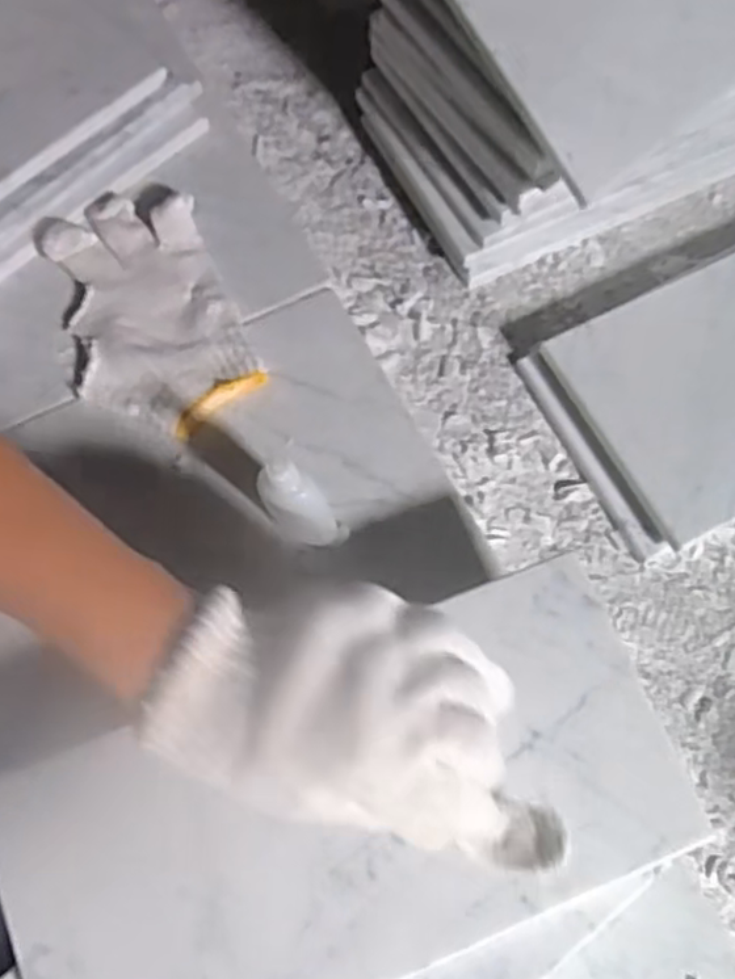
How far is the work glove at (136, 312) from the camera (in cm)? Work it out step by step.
Edge pixels: (94, 202), (190, 430)
Actual span: about 15.2 cm
Span in pixels = sqrt((190 - 94)^2 + (430 - 202)^2) = 247 px
Focal length: about 860 px
Distance from the camera = focal length * actual span / span in pixels = 860 * 15.2 / 247 = 52.9 cm
